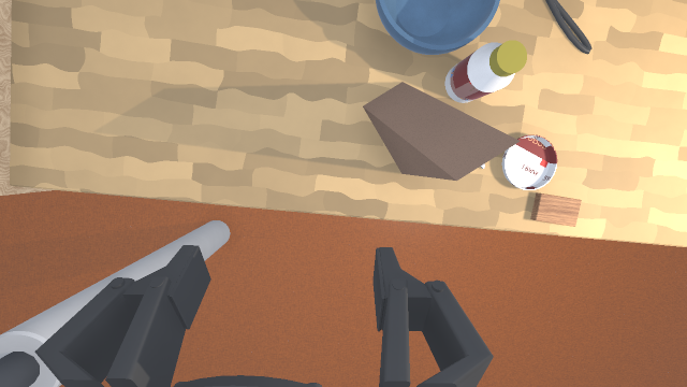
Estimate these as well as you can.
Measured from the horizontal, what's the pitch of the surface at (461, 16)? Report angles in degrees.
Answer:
41°
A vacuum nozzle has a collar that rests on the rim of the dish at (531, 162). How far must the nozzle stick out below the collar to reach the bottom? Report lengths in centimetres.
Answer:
0.9 centimetres
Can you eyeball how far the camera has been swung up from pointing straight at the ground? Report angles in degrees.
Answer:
7°
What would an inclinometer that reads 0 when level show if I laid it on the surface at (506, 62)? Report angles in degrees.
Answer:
1°
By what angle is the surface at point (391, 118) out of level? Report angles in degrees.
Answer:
58°
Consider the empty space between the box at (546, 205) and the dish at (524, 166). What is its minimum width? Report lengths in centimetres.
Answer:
0.8 centimetres
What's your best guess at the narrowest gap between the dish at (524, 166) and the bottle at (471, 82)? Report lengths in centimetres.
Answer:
7.2 centimetres
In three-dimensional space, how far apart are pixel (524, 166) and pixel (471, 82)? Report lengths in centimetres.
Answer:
14.8 centimetres
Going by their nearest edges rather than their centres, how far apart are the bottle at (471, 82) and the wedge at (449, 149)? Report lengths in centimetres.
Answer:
4.2 centimetres
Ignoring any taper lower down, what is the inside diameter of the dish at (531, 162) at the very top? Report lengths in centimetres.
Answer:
6.8 centimetres
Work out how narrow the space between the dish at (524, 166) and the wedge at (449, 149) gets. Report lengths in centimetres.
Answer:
8.0 centimetres
